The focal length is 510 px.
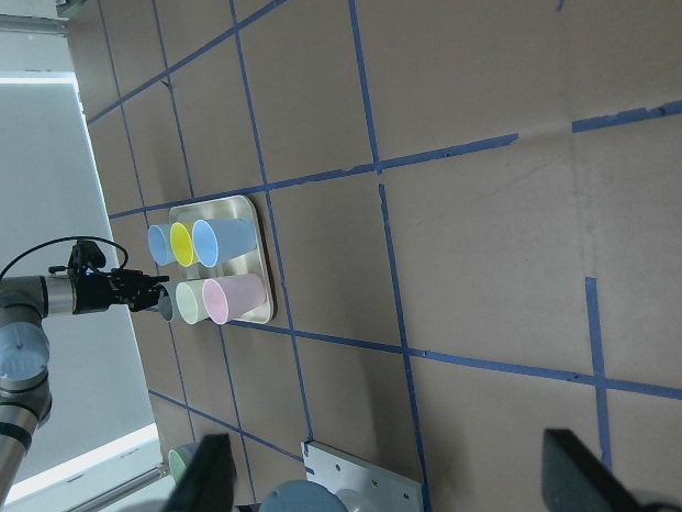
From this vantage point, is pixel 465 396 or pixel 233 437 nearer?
pixel 465 396

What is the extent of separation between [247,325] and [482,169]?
1.840ft

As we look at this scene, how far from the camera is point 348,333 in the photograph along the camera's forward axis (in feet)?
2.41

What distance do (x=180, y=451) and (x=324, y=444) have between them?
440 mm

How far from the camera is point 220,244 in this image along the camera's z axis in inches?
30.95

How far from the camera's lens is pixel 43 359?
75.2 cm

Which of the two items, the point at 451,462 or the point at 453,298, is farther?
the point at 451,462

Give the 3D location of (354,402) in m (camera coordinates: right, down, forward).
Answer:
(0.020, 0.219, 0.760)

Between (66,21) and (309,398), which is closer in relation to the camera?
(309,398)

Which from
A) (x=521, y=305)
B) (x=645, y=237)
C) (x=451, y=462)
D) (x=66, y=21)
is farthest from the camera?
(x=66, y=21)

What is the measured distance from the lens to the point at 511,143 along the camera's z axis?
496 mm

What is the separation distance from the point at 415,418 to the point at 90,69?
42.59 inches

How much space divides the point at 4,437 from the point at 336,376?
1.569 feet

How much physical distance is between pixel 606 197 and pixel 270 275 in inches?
21.19

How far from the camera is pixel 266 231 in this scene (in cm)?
82.7

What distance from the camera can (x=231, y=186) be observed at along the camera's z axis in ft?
2.87

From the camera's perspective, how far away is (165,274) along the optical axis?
1.14 m

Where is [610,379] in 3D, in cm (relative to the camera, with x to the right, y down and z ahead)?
(25.2, 11.6, 47.5)

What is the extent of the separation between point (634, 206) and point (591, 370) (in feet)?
0.54

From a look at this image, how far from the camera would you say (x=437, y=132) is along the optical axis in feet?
1.82

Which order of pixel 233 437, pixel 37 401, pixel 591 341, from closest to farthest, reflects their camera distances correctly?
pixel 591 341, pixel 37 401, pixel 233 437

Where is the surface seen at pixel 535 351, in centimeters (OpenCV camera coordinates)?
(20.1, 9.8, 52.5)

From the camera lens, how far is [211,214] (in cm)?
93.4
